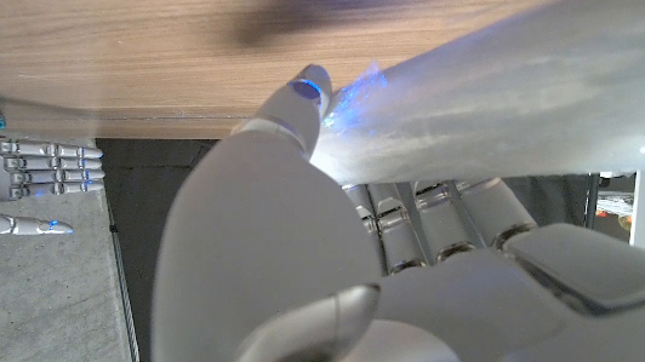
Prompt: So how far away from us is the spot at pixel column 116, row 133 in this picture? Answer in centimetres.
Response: ~76.3 centimetres.

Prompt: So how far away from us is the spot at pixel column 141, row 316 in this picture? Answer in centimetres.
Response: ~110.1 centimetres.

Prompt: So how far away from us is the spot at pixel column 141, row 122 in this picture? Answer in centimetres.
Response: ~59.8 centimetres.

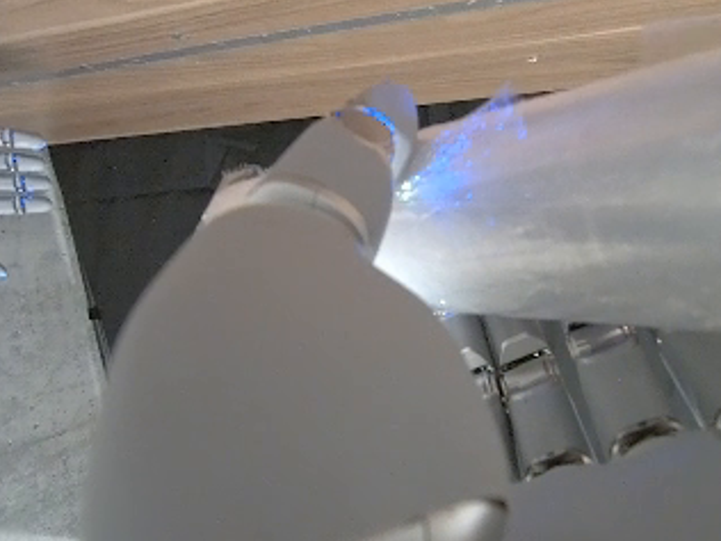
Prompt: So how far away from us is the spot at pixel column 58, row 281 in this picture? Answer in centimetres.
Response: ~114.9 centimetres.

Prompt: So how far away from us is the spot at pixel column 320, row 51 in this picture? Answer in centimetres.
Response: ~55.5 centimetres.

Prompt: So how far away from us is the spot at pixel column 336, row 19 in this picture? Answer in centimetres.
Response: ~48.2 centimetres.

